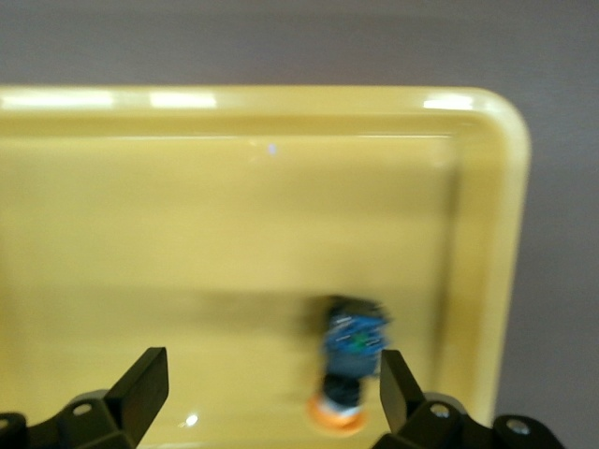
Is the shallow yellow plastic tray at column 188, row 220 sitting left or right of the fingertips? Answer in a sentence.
To reach the shallow yellow plastic tray at column 188, row 220, the hand has to go left.

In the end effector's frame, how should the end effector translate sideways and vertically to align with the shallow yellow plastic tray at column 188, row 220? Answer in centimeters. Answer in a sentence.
The sideways and vertical offset from the gripper's axis to the shallow yellow plastic tray at column 188, row 220 is 5.8 cm to the left and 5.6 cm up.

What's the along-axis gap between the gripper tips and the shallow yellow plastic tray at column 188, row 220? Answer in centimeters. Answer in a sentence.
The forward distance from the fingertips along the gripper's pointing direction to the shallow yellow plastic tray at column 188, row 220 is 6.5 cm.

